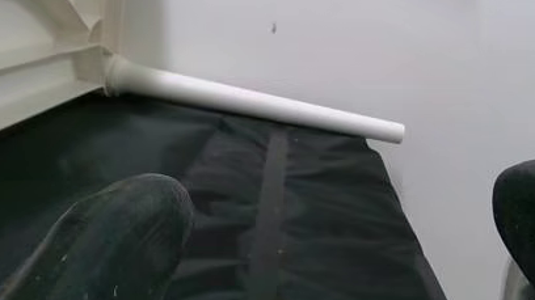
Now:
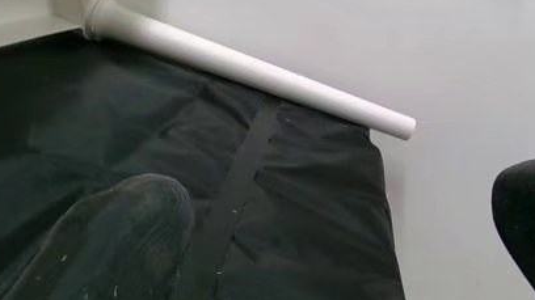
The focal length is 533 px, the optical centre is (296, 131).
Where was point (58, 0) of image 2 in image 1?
[80, 66]
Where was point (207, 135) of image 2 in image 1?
[233, 159]
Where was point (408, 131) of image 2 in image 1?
[399, 135]
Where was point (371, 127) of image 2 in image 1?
[367, 137]
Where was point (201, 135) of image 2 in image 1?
[228, 160]
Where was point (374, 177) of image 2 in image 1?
[379, 173]
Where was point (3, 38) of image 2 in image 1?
[45, 103]
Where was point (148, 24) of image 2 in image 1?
[160, 75]
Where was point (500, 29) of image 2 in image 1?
[464, 36]
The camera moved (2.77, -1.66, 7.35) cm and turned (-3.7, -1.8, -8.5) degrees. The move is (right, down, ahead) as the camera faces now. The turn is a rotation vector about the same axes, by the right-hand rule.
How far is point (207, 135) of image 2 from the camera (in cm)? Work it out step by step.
Same point in image 1: (233, 159)
Lens distortion: small
Without the rotation = (233, 159) rotated by (3.7, 1.8, 8.5) degrees = (249, 116)
Shift in x = 249 - 207 = 42 px
Pixels from centre = 249 - 296 = -47 px
Depth = (focal length · move right - pixels from centre · move ahead) / shift = (533 · 2.77 - (-47) · 7.35) / 42 = (1476.41 - (-345.45)) / 42 = 1821.86 / 42 = 43.4 cm
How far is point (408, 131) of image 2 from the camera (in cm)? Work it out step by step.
Same point in image 1: (399, 135)
Lens distortion: small
Without the rotation = (399, 135) rotated by (3.7, 1.8, 8.5) degrees = (417, 117)
Shift in y = 117 - 131 = -14 px
Pixels from centre = 117 - 131 = -14 px
Depth = (focal length · move down - pixels from centre · move ahead) / shift = (533 · (-1.66) - (-14) · 7.35) / (-14) = (-884.78 - (-102.9)) / (-14) = -781.88 / (-14) = 55.8 cm
